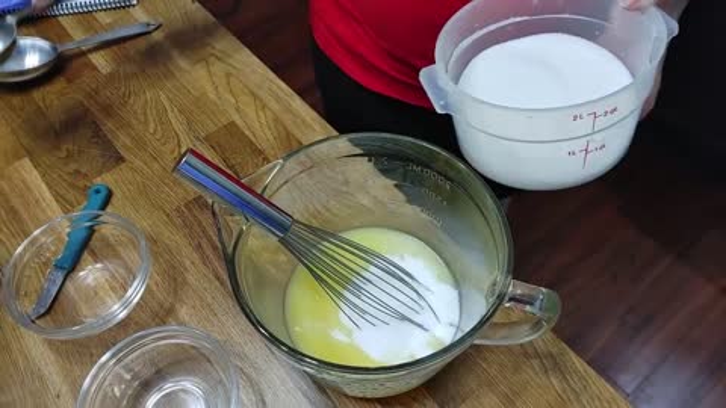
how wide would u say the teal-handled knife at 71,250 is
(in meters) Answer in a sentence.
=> The breadth of the teal-handled knife at 71,250 is about 0.02 m.
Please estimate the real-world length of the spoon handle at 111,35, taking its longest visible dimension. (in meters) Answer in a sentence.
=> Taking its longest dimension, the spoon handle at 111,35 measures about 0.13 m.
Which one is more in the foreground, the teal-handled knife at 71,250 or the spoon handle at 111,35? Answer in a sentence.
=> When the teal-handled knife at 71,250 and the spoon handle at 111,35 are compared by distance to the camera, the closer is the teal-handled knife.
